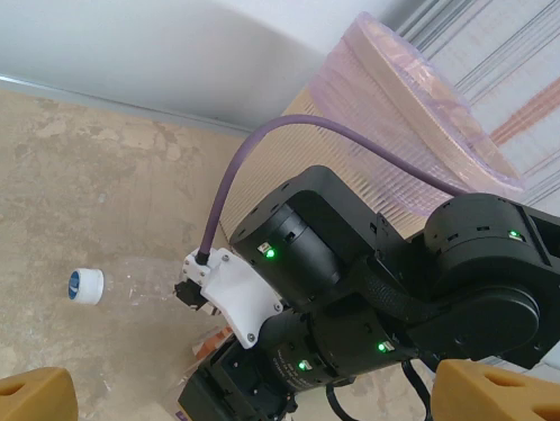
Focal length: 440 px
forward gripper travel left to the white cap seen at (x=87, y=280): 24.3 cm.
the white cap seen at (x=87, y=280) left or right of hand: Left.
